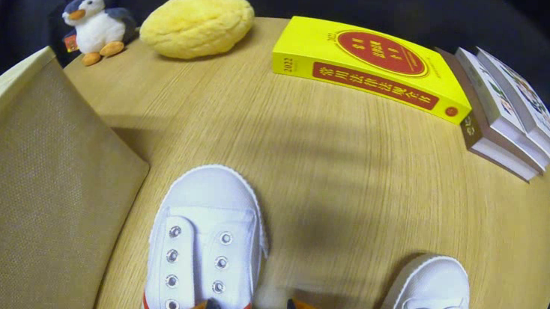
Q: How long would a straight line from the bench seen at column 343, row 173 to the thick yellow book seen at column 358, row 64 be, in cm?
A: approximately 17 centimetres
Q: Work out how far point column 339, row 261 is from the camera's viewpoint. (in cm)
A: approximately 18 centimetres
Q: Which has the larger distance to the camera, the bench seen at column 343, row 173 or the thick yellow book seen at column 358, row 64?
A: the thick yellow book
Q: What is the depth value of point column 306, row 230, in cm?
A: approximately 19 centimetres
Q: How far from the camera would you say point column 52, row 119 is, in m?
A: approximately 0.11 metres
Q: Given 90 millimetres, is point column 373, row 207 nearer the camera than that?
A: nope
